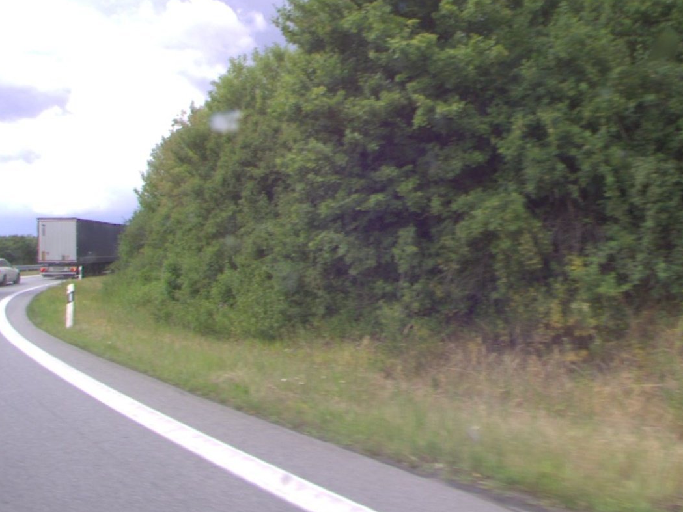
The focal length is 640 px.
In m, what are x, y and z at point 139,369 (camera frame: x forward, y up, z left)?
(8.79, -1.46, 2.69)

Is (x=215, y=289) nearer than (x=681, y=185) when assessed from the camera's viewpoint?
No

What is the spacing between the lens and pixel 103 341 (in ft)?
36.5

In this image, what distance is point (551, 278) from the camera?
950cm

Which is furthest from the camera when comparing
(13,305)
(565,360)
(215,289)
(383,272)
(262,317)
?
(13,305)

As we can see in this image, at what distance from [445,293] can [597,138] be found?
3.26 metres

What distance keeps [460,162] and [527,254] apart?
204cm

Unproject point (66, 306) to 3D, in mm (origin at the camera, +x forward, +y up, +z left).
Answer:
(17582, -1287, 7315)

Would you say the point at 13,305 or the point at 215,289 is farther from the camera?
the point at 13,305

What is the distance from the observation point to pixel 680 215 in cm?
848

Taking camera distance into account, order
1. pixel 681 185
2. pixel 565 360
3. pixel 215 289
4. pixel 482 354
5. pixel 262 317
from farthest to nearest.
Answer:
pixel 215 289 → pixel 262 317 → pixel 681 185 → pixel 482 354 → pixel 565 360

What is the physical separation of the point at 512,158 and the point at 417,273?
2348 millimetres

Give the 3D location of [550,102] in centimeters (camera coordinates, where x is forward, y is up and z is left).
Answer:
(955, 225, -319)

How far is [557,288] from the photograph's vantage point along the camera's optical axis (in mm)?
8489

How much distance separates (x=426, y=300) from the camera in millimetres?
10631

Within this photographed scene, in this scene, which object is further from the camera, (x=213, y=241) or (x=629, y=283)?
(x=213, y=241)

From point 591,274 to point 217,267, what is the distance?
35.3 feet

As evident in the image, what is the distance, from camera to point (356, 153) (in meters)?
11.7

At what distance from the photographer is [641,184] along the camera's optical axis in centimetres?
825

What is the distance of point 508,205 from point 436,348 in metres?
2.33

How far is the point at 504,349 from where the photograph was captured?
30.0ft

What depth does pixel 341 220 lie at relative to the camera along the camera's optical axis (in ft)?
40.7

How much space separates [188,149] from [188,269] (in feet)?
12.7
